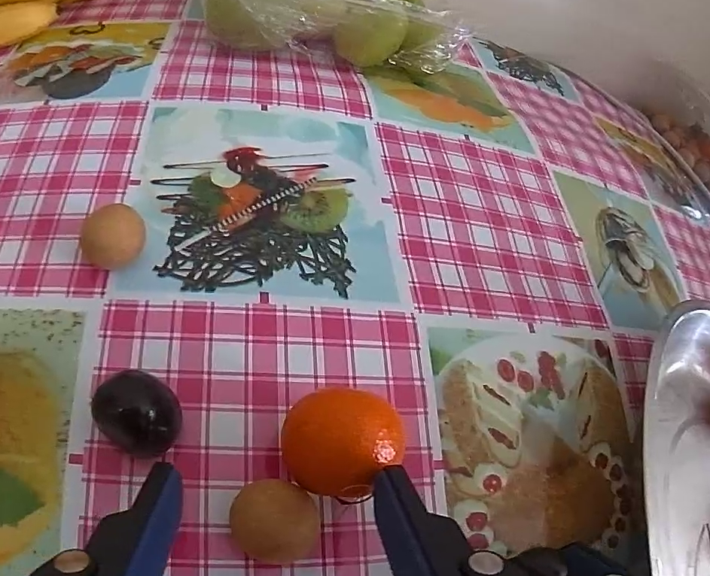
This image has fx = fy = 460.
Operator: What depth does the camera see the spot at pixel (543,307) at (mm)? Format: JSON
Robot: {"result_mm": 214}
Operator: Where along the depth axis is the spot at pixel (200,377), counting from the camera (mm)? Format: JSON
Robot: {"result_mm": 148}
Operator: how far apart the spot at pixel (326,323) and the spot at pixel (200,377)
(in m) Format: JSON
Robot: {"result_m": 0.051}
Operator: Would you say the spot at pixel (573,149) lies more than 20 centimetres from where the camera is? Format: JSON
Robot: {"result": true}
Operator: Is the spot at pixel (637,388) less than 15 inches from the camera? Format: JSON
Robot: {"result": true}
